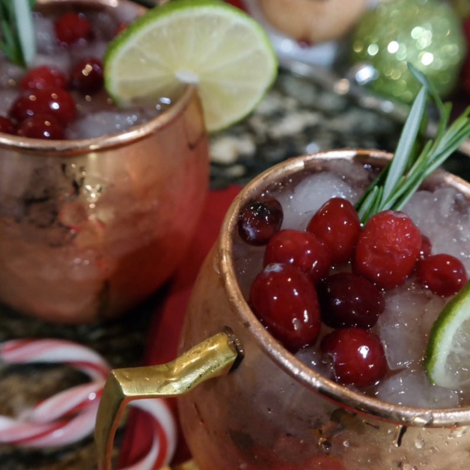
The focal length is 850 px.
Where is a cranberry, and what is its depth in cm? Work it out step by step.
Pixel: (286, 305)
Opposite edges: (267, 265), (306, 344)
Size in pixels = sqrt((306 - 267)**2 + (344 - 265)**2) = 88 px
True size ~ 1.9 cm
Distance = focal length * true size / size in pixels = 850 * 1.9 / 88 = 18.4 cm
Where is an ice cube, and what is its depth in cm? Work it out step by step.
Pixel: (405, 324)
Opposite edges: (396, 369), (412, 283)
Size in pixels = sqrt((412 - 396)**2 + (369 - 283)**2) = 87 px
True size ~ 2.1 cm
Distance = focal length * true size / size in pixels = 850 * 2.1 / 87 = 20.5 cm
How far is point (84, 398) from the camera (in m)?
0.26
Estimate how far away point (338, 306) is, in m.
0.20
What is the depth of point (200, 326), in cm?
20.1
